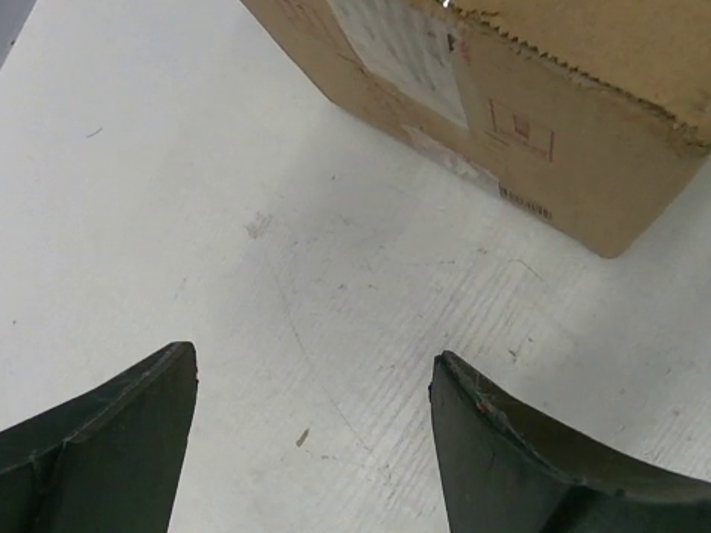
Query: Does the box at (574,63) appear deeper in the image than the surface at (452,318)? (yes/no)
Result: No
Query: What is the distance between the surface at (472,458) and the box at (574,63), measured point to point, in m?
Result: ~0.088 m
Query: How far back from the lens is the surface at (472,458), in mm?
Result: ~103 mm
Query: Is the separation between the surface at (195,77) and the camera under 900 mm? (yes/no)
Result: Yes
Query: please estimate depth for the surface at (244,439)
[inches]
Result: ~13.5 in
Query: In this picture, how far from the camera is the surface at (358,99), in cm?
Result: ~29.3 cm
